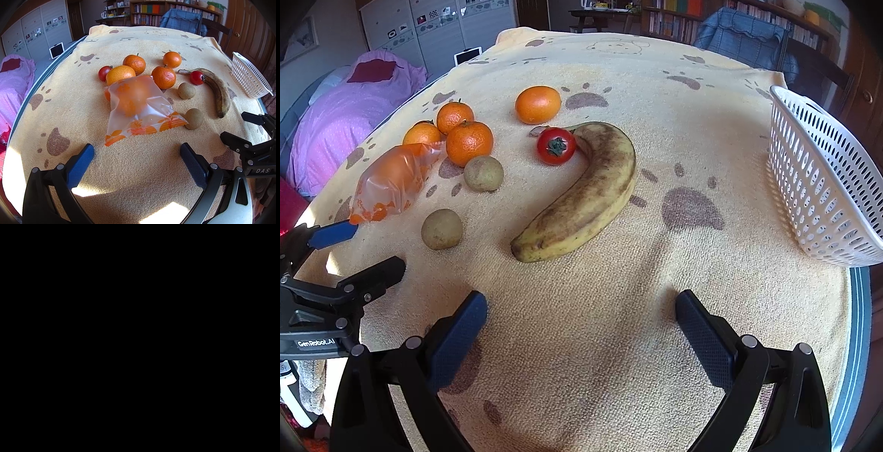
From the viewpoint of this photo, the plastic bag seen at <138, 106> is 0.091 metres away.
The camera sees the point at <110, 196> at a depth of 0.080 metres.
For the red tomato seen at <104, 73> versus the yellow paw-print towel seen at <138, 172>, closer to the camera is the yellow paw-print towel.
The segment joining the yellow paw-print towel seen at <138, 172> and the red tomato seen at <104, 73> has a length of 0.151 metres.
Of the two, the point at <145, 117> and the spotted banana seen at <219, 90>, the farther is the spotted banana seen at <219, 90>.
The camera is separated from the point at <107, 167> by 0.099 metres.
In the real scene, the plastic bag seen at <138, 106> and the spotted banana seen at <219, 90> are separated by 0.161 metres, point to point.
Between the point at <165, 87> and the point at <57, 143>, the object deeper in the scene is the point at <165, 87>.
